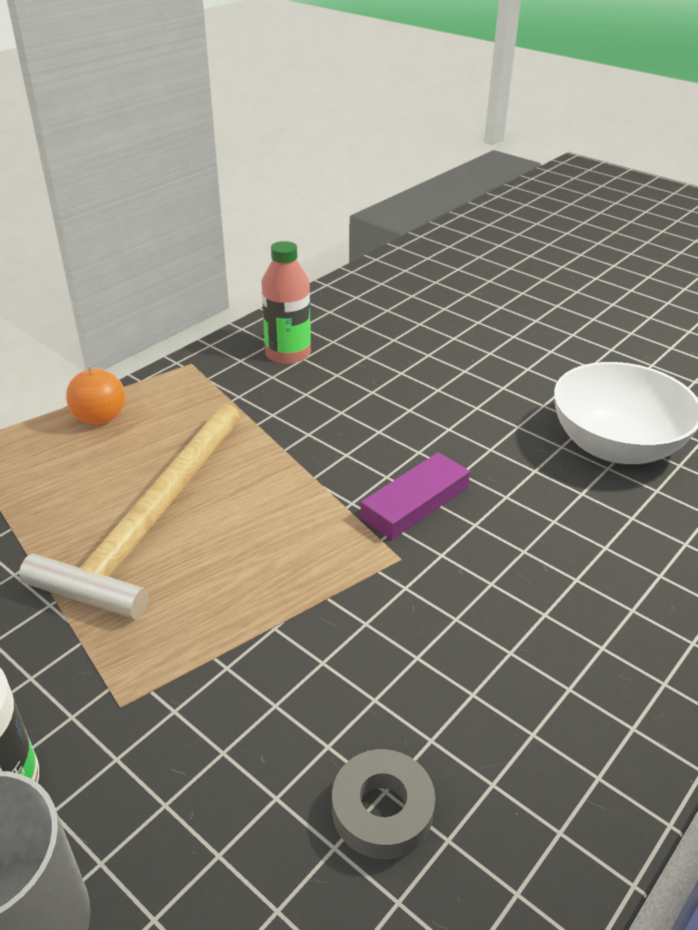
- range to the bowl at (625, 411): 94.6 centimeters
- measured depth of the block at (413, 495): 81.5 centimeters
- depth reading for the hammer at (128, 532): 76.8 centimeters
